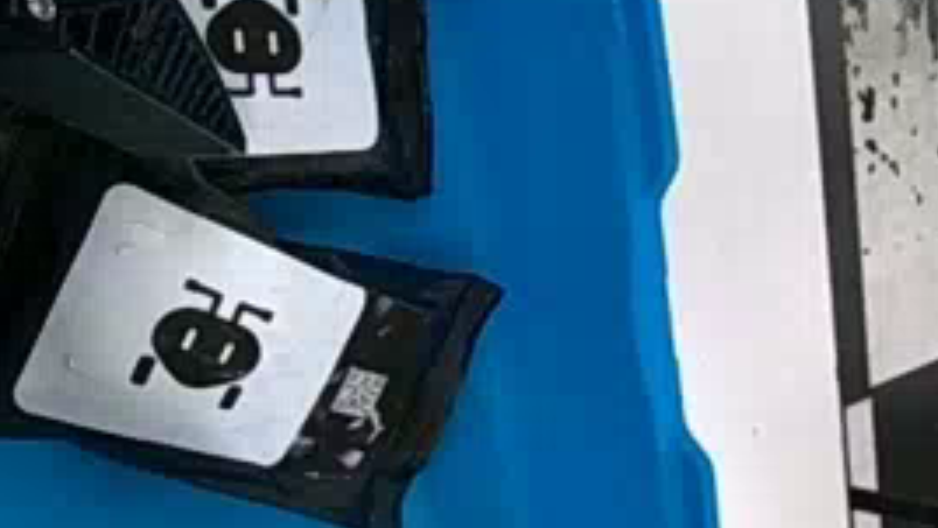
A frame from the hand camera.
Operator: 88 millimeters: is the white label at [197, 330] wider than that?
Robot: Nope.
